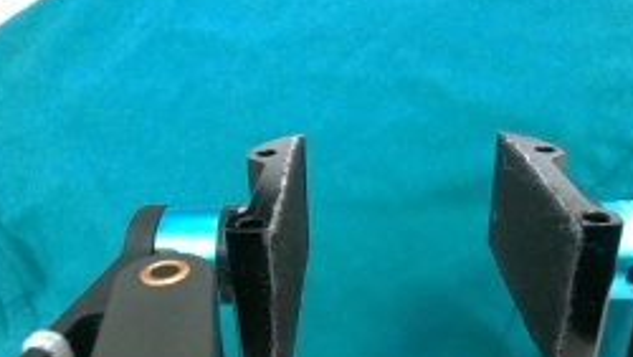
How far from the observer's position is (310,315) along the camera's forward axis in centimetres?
14.9

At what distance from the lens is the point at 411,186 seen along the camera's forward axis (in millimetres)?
159

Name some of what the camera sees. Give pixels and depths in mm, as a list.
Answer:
- fabric (429, 59): 181 mm

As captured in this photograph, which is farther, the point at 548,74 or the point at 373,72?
the point at 373,72

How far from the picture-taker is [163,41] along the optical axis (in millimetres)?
253

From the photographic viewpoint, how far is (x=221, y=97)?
0.218 meters

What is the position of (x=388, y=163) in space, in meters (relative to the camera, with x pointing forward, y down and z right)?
(0.166, -0.004, 0.022)

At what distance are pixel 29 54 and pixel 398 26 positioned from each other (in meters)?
0.203

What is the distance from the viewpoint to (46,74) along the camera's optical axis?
279 millimetres

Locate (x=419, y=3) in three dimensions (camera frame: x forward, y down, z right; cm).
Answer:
(19.6, -6.2, 3.7)

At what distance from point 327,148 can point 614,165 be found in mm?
85

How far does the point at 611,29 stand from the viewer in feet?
0.509

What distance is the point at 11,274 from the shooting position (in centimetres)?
21.5

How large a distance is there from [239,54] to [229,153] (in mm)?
49

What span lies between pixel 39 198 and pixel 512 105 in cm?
18.4

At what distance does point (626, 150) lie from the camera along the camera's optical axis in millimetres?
131

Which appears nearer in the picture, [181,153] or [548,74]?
[548,74]

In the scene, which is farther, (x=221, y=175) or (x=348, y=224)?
(x=221, y=175)
